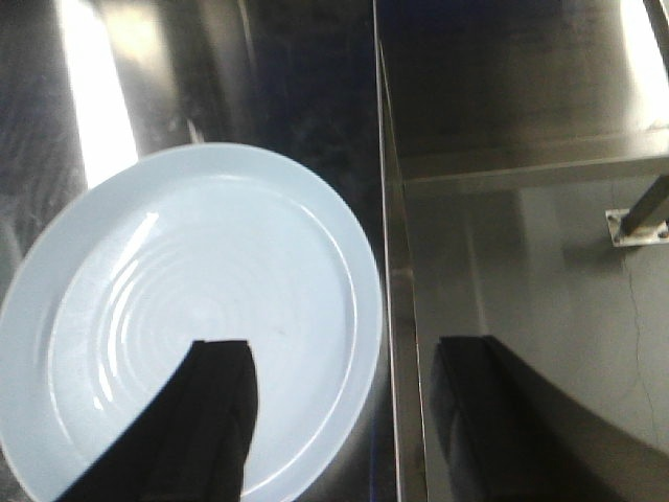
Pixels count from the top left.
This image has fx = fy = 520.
How far back from the lens is the spot at x=400, y=448?
221 mm

Range to the spot at x=644, y=420?
866 mm

How much distance separates the camera from the spot at x=260, y=360?
242 mm

In this photo, does the spot at x=487, y=354 lie less than 70 mm from the point the shot was taken from?
no

